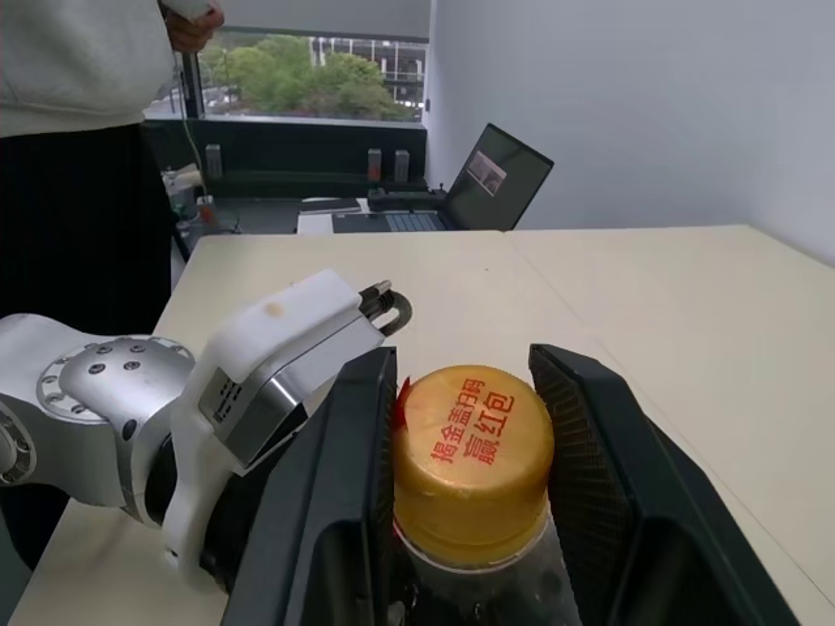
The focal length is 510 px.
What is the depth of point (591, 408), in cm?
7.5
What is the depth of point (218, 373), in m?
0.132
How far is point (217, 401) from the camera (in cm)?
13.7
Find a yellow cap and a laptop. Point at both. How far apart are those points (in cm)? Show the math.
Yellow cap: pixel (474, 444), depth ≈ 8.2 cm
Laptop: pixel (502, 175), depth ≈ 97.4 cm
Gap across the image ≈ 32.9 cm
Depth gap = 97.4 − 8.2 = 89.2 cm
Total distance = √(gap across the image² + depth gap²) = √(32.9² + 89.2²) = 95.1 cm
